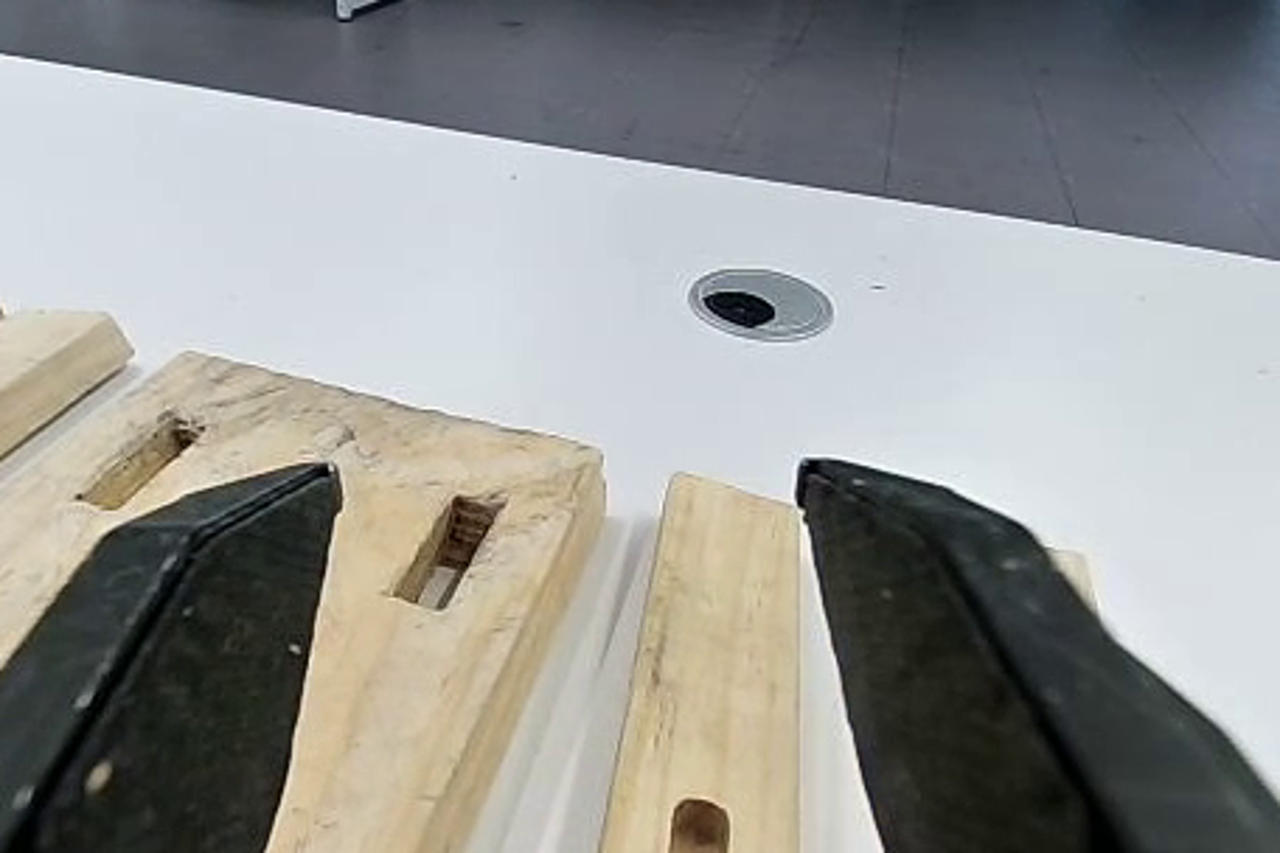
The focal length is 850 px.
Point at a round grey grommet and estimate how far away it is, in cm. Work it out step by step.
Position in the image: (756, 304)
Edges: (691, 305), (829, 305)
Size in pixels = 829 - 691 = 138 px
Physical size ~ 5.8 cm
Distance = focal length * physical size / size in pixels = 850 * 5.8 / 138 = 35.7 cm
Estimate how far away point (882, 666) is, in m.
0.08
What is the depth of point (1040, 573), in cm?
6.8
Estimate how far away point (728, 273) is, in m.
0.38
